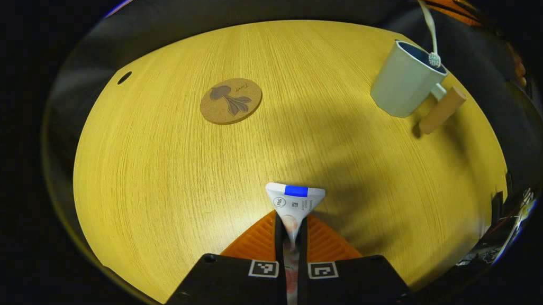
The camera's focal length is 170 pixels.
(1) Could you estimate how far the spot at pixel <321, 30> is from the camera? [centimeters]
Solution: I'd estimate 32.8 cm.
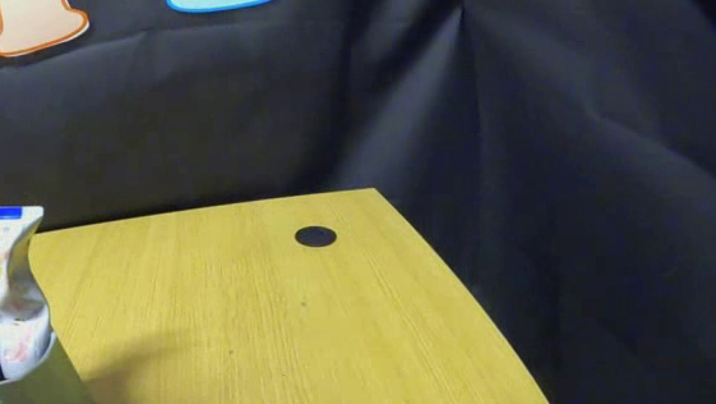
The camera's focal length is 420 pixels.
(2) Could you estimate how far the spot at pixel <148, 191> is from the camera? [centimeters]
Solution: I'd estimate 59.9 cm.
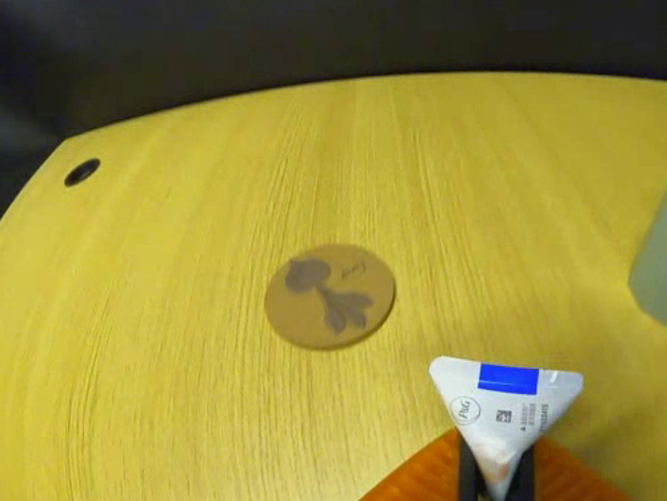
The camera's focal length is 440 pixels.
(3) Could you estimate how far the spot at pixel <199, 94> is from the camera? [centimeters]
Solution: I'd estimate 55.0 cm.
